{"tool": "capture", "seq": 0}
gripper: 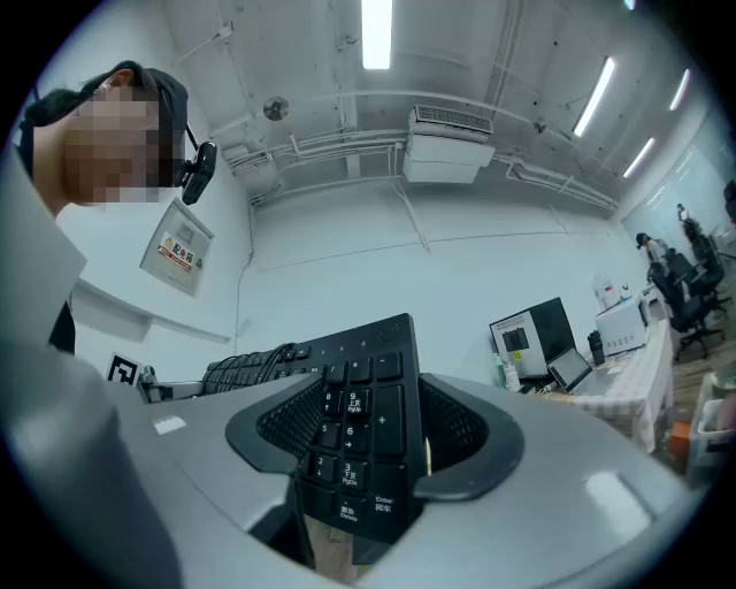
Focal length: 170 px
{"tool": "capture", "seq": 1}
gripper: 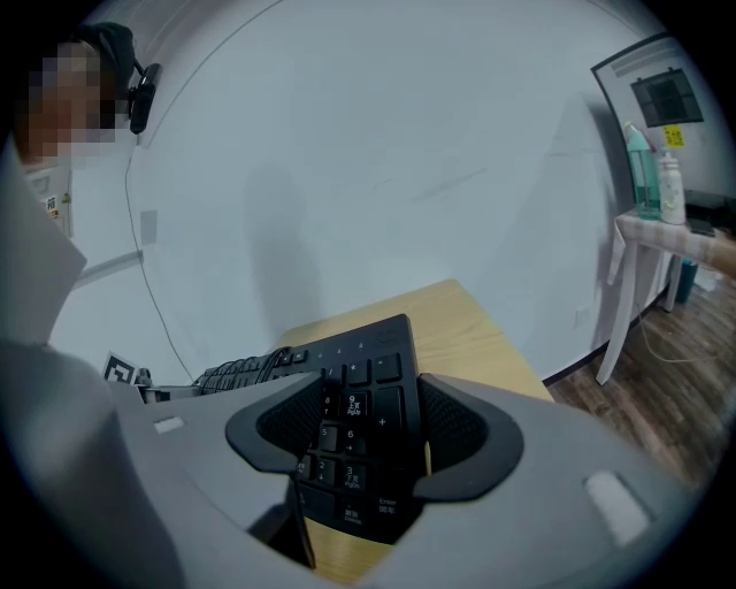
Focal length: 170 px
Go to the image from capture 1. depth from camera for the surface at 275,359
13.6 cm
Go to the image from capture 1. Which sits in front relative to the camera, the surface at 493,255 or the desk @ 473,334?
the desk @ 473,334
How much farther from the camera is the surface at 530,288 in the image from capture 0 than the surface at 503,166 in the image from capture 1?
8.5 cm
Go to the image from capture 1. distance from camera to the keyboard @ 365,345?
11.9 cm
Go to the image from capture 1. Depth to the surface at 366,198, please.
40.0 cm
